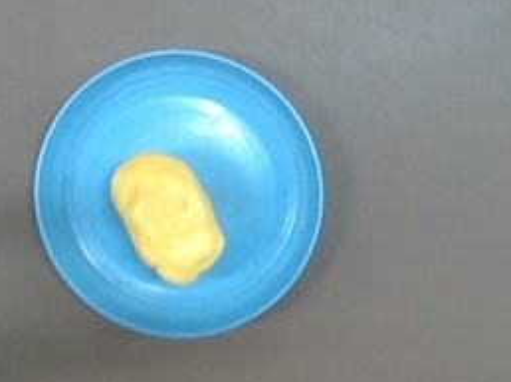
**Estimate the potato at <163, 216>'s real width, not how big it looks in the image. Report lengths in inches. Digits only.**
2.3

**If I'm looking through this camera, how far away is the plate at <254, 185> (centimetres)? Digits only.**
53.7

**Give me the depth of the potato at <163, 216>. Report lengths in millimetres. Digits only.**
507

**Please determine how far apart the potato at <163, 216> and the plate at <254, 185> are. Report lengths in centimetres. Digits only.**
7.1

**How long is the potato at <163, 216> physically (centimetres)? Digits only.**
9.3

